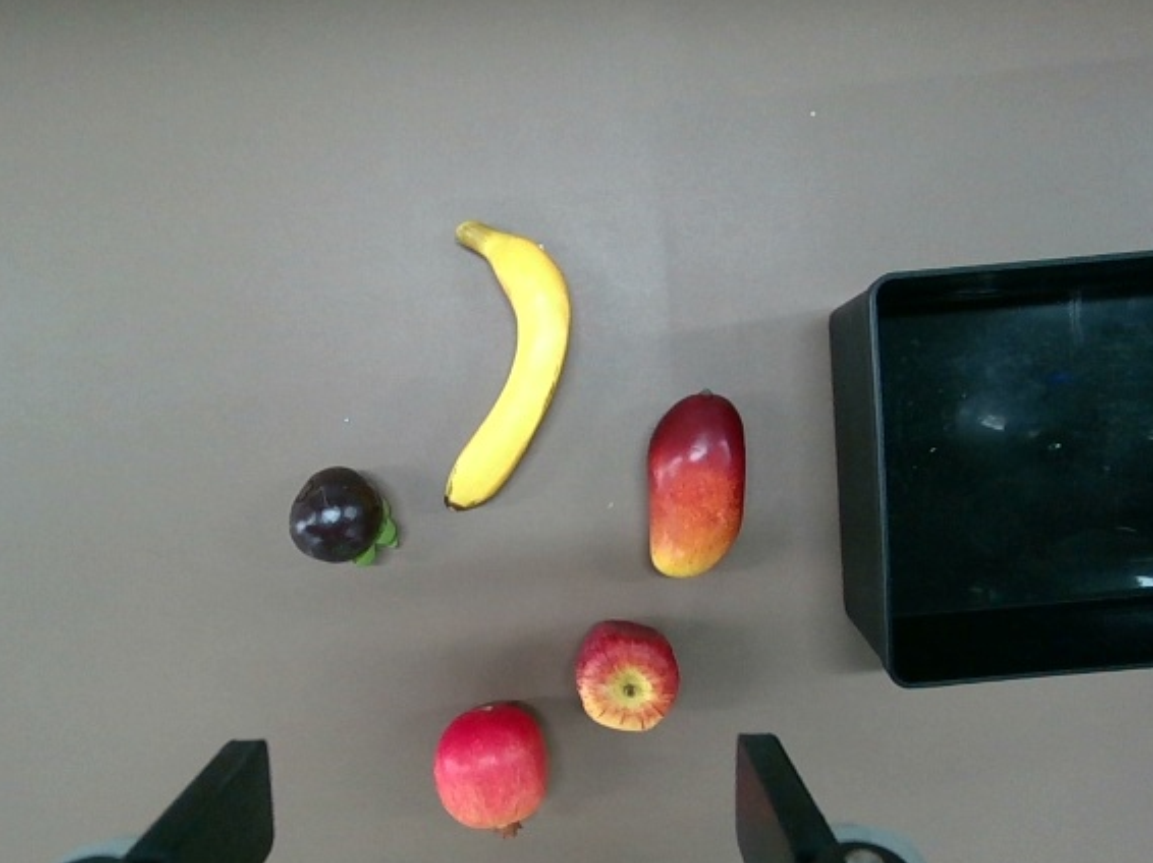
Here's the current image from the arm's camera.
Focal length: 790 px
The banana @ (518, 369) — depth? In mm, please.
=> Its depth is about 507 mm.
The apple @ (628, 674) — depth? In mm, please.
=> Its depth is about 499 mm.
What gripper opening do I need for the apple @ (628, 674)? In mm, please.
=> Approximately 67 mm.
